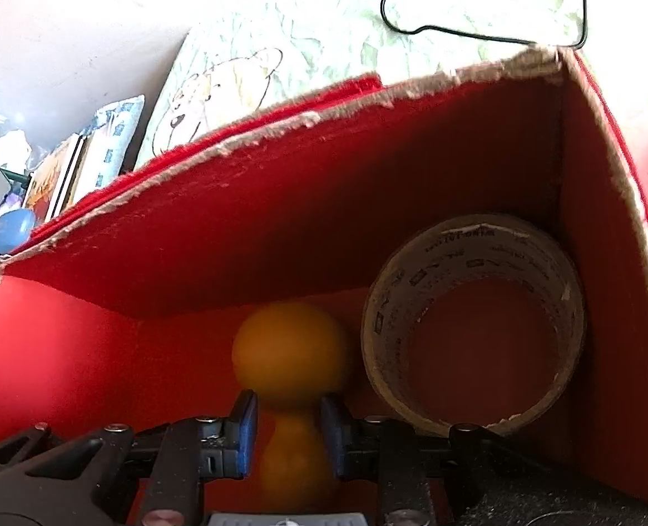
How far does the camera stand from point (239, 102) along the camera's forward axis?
312 mm

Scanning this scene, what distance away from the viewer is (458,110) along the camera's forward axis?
0.097m

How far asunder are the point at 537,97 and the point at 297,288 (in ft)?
0.429

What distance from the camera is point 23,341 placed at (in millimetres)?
179

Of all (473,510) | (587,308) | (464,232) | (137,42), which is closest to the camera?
(473,510)

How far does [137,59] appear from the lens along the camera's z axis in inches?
17.56

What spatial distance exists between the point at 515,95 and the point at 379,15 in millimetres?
238

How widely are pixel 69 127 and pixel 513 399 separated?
66.4 cm

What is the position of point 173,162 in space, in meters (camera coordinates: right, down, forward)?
(-0.045, -0.031, 0.119)

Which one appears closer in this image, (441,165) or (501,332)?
(441,165)

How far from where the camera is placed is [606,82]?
176 millimetres

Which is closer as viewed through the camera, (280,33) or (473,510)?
(473,510)

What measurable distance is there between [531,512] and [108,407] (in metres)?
0.240

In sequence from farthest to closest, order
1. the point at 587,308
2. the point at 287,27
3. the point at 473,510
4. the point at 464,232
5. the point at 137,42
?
the point at 137,42 → the point at 287,27 → the point at 464,232 → the point at 587,308 → the point at 473,510

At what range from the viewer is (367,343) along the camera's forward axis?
0.123 meters

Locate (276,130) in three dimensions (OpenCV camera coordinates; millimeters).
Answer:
(-12, -34, 104)

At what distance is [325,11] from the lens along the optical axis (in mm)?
310

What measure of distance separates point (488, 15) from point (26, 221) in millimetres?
473

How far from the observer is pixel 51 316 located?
7.72 inches

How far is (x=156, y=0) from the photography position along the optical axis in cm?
36.9

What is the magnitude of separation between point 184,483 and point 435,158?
0.332 ft

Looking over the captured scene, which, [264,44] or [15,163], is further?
[15,163]

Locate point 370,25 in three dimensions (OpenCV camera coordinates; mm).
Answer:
(38, -179, 277)
